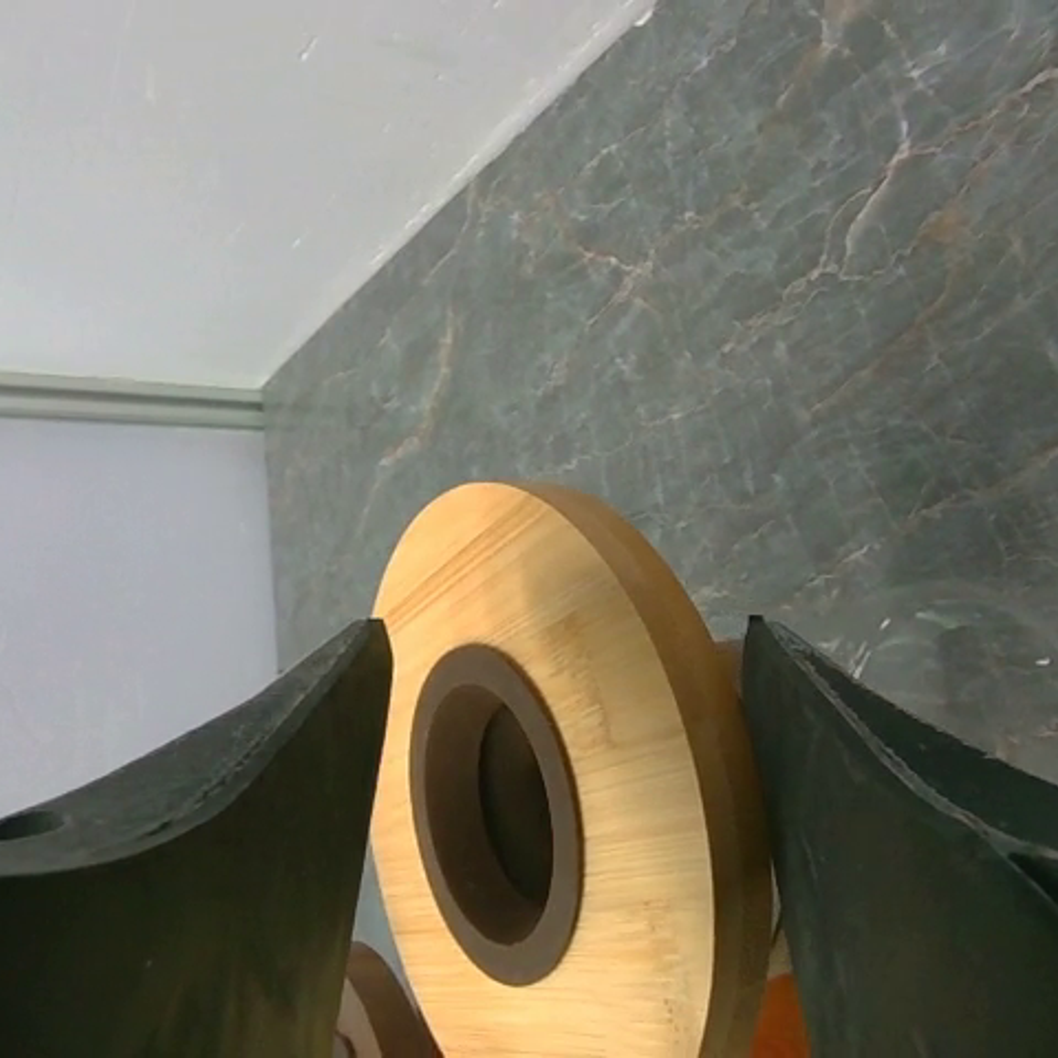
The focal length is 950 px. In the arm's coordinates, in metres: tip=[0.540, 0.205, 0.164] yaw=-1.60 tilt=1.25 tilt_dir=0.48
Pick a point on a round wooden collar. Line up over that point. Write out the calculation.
Round wooden collar: pixel (571, 854)
Where the gripper would land: (573, 642)
Error right in the image: about -0.002 m
Error up in the image: about -0.033 m
Image right, in the arm's axes = (cos(yaw), sin(yaw)) = (cos(-1.60), sin(-1.60)) = (-0.029, -1.000)
Image up, in the arm's axes = (-sin(yaw), cos(yaw)) = (1.000, -0.029)
Move = error right * image right + error up * image up = -0.002 * (-0.029, -1.000) + (-0.033) * (1.000, -0.029) = (-0.033, 0.003) m
New position = tip + move = (0.540, 0.205) + (-0.033, 0.003) = (0.507, 0.208) m
Length of the move = sqrt((-0.033)^2 + 0.003^2) = 0.033 m
Lined up already (within 0.02 m)? 0.033 >= 0.02, so no
